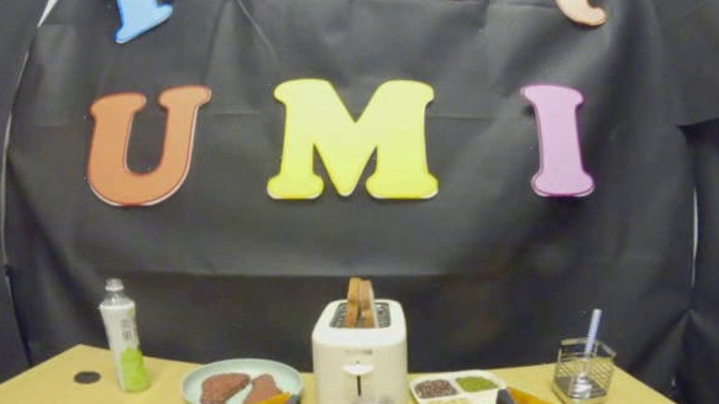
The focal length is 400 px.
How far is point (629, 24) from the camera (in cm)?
83.3
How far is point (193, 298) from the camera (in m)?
0.72
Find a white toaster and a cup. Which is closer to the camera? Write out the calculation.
White toaster: pixel (372, 347), depth ≈ 46.5 cm
Cup: pixel (581, 378), depth ≈ 51.7 cm
Depths: 46.5 < 51.7
Closer to the camera: white toaster
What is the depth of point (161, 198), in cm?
71.5
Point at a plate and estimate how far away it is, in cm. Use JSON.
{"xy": [257, 366], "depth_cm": 63.5}
